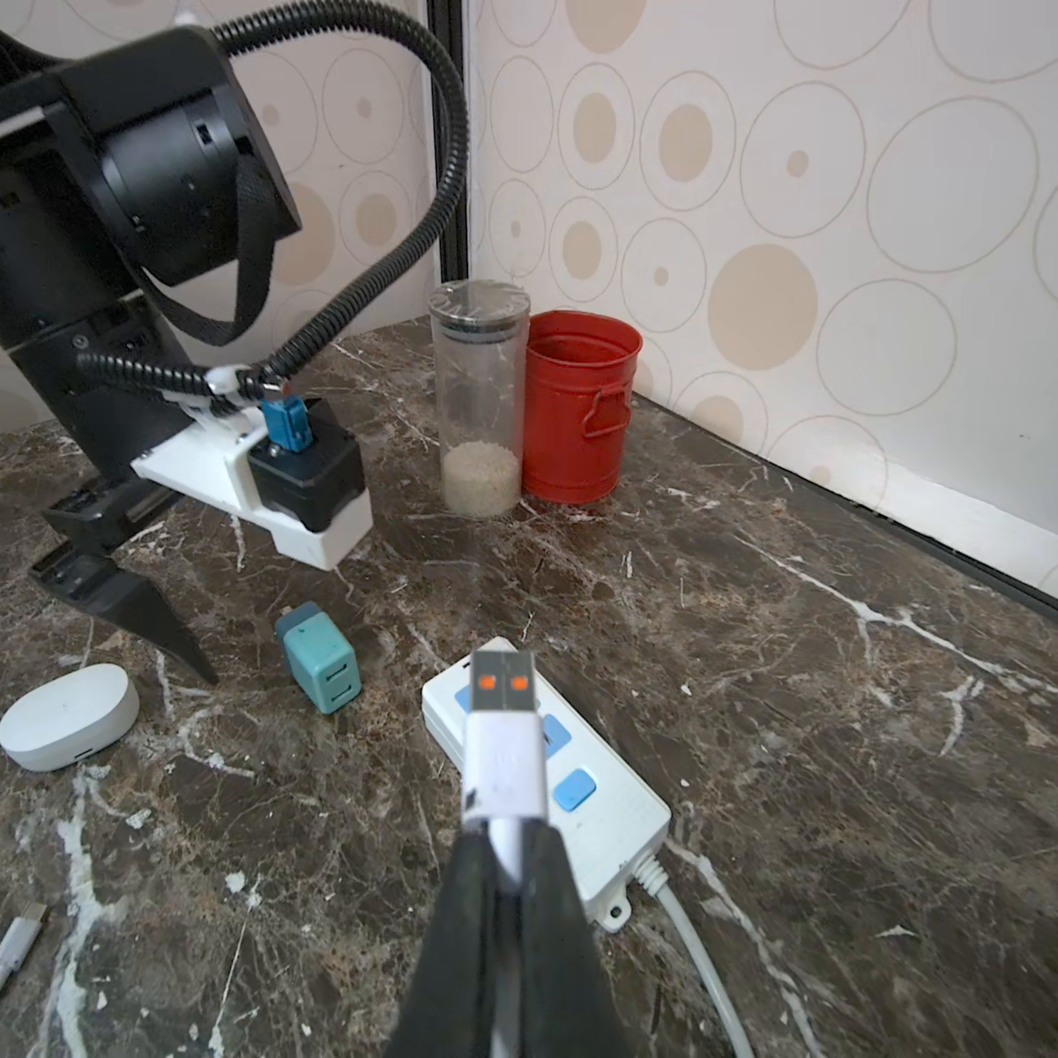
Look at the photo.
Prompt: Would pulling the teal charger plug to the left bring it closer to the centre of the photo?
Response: No.

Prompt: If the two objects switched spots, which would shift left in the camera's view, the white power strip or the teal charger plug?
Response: The white power strip.

